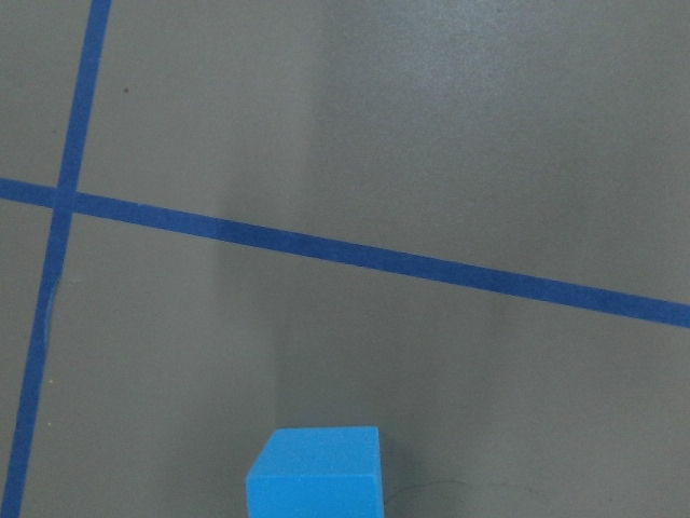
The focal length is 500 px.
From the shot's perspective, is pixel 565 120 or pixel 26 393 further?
pixel 26 393

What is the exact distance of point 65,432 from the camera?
0.790ft

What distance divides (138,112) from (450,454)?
216 mm

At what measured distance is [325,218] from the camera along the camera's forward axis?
0.23 metres

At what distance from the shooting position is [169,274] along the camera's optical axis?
236 millimetres

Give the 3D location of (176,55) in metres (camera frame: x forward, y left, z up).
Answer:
(0.236, 0.080, 0.096)

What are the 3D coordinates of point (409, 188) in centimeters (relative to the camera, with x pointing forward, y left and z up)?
(22.7, -2.9, 3.2)

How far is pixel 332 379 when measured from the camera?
0.23m

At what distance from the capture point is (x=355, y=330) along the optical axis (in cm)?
22.9

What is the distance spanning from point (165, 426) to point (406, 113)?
0.18 meters

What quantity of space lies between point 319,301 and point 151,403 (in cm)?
9.4

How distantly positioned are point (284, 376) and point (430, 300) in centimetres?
7.6

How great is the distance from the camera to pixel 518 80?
0.22 metres

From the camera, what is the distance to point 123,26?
238 mm

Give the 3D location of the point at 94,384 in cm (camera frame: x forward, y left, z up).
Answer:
(23.9, 12.1, -6.1)

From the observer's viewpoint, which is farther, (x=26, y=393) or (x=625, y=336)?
(x=26, y=393)

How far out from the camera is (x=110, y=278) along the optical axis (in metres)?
0.24

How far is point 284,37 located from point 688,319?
8.73 inches

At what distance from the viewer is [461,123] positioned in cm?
22.5

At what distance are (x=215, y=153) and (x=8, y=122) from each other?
4.17 inches
